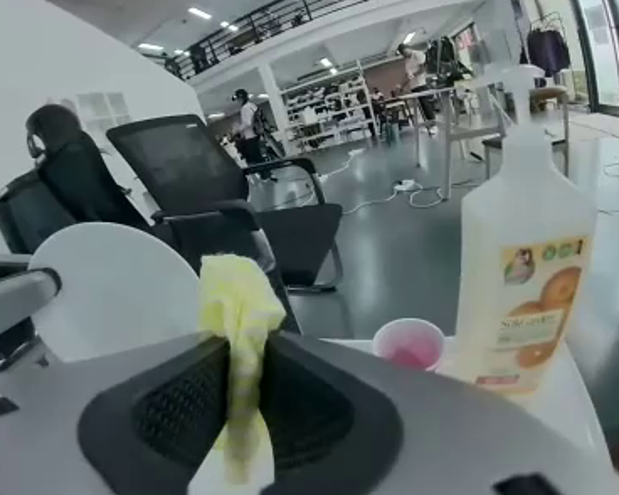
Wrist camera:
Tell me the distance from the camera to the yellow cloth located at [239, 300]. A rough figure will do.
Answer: ~0.1 m.
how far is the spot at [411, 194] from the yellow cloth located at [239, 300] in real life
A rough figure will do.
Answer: ~2.2 m.
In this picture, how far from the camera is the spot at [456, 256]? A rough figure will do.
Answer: ~1.2 m.
